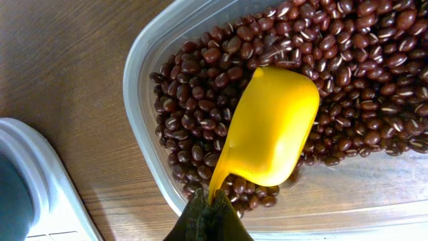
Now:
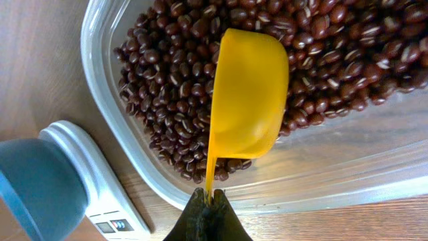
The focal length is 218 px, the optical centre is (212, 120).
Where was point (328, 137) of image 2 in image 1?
[335, 168]
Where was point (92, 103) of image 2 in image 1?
[61, 103]
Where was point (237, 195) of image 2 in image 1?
hidden
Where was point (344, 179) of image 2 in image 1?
[343, 205]
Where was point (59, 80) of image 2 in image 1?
[13, 69]
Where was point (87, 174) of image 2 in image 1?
[40, 185]
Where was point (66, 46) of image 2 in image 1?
[37, 32]
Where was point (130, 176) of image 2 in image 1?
[97, 191]
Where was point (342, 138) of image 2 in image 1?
[347, 170]
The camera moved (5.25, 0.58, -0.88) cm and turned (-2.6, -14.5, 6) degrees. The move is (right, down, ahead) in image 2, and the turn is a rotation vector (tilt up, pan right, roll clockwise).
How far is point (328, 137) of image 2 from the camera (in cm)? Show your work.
Same point in image 1: (335, 168)
Lens distortion: small
Without the rotation = (335, 168) rotated by (2.6, 14.5, -6) degrees = (426, 148)
Disparity in x = 426 − 328 = 98 px
Pixels from centre = 426 − 212 = 214 px
Depth = (focal length × move right − pixels from centre × move ahead) ÷ disparity = (218 × 5.25 − 214 × (-0.88)) ÷ 98 = (1144.5 − (-188.32)) ÷ 98 = 1332.82 ÷ 98 = 13.6 cm
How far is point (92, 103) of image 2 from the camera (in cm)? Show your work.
Same point in image 1: (61, 103)
Lens distortion: small
Without the rotation = (61, 103) rotated by (2.6, 14.5, -6) degrees = (130, 107)
Disparity in x = 130 − 92 = 38 px
Pixels from centre = 130 − 212 = -82 px
Depth = (focal length × move right − pixels from centre × move ahead) ÷ disparity = (218 × 5.25 − (-82) × (-0.88)) ÷ 38 = (1144.5 − 72.16) ÷ 38 = 1072.34 ÷ 38 = 28.2 cm
